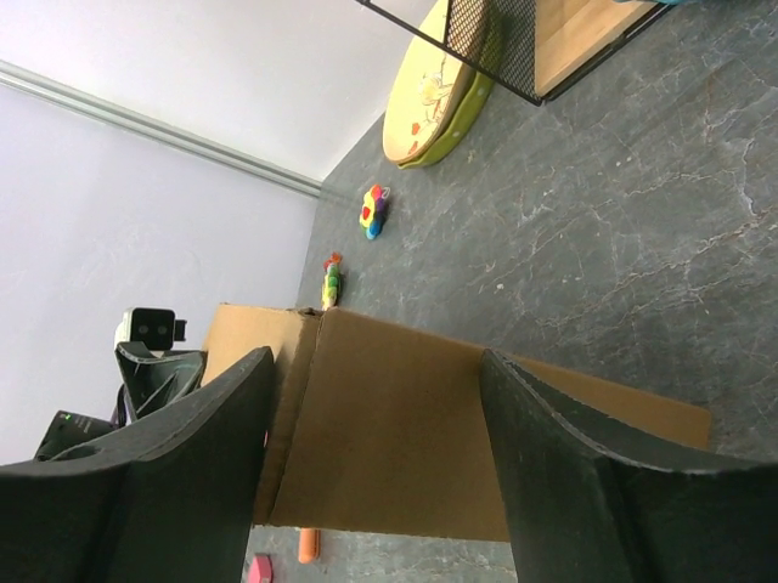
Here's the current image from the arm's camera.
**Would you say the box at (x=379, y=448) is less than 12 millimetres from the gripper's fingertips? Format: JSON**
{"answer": false}

